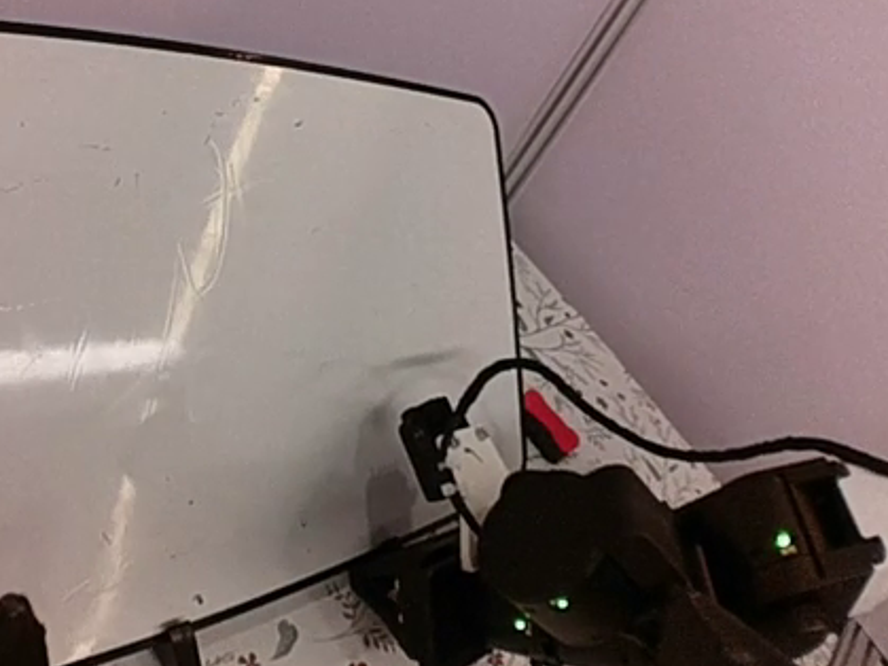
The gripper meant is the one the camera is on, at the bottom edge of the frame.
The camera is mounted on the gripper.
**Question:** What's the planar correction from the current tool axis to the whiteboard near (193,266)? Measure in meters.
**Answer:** left by 0.077, then down by 0.057

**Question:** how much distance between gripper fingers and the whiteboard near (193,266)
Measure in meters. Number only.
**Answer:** 0.271

